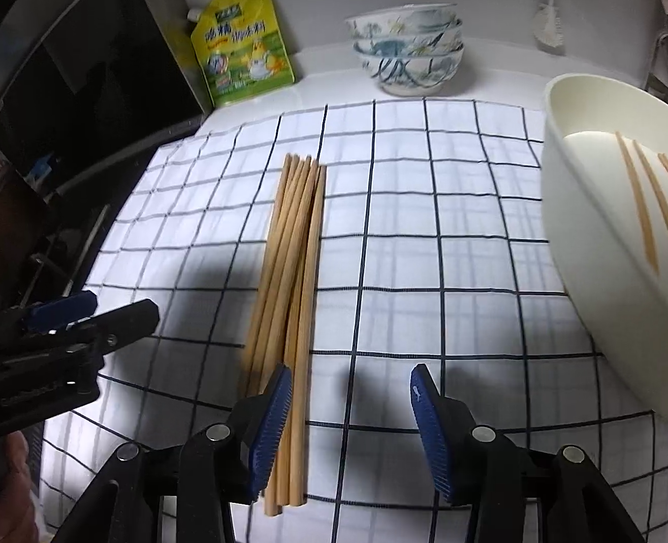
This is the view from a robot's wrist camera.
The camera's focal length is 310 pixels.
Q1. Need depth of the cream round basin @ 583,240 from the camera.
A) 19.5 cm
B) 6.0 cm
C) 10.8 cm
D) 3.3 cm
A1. C

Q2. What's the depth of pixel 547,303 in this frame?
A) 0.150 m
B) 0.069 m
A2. A

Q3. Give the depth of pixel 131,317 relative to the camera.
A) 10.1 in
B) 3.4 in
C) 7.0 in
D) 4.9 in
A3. D

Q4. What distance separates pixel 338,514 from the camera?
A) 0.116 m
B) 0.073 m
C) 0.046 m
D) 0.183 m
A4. A

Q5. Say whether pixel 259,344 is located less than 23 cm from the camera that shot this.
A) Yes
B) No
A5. A

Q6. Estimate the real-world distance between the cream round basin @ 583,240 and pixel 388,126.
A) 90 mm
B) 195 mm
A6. B

